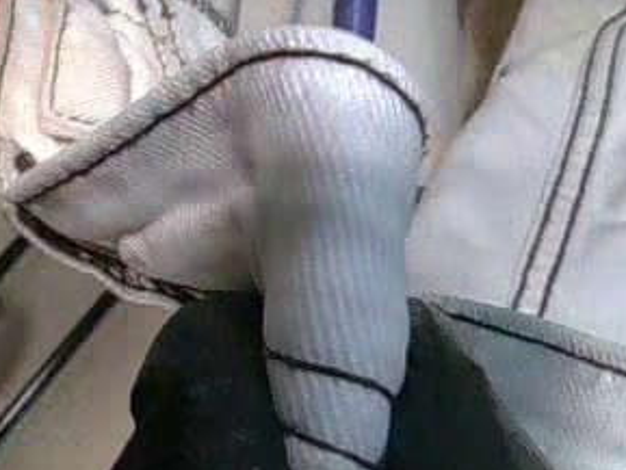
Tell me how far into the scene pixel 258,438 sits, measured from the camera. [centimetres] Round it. 6cm.
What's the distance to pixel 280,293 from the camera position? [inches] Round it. 3in.
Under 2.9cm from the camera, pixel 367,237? No.
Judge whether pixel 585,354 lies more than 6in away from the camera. No.
